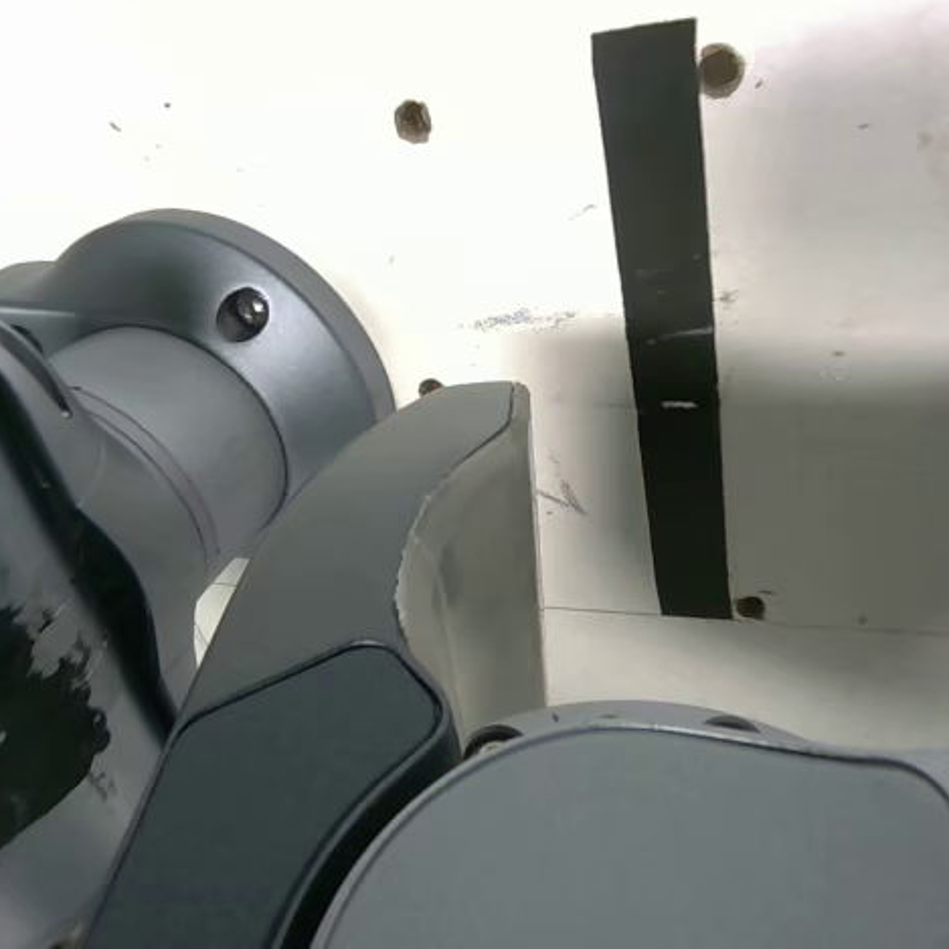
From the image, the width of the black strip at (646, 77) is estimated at 1.9 centimeters.
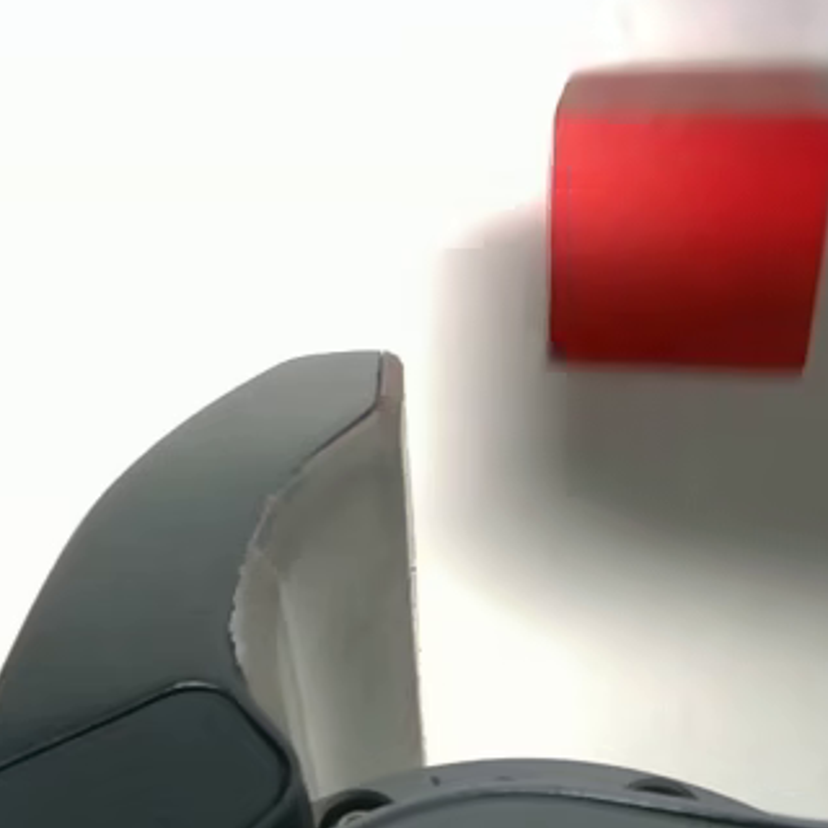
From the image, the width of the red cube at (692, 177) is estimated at 4.1 centimeters.
